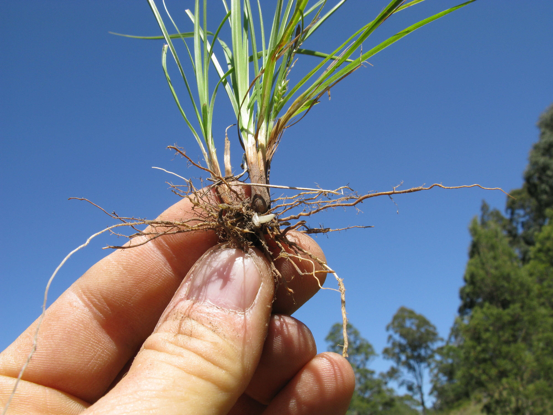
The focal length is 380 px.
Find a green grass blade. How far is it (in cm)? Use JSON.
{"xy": [178, 103], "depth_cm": 8.3}
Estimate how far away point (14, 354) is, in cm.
7.0
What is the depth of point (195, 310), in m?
0.062
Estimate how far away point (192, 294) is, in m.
0.064
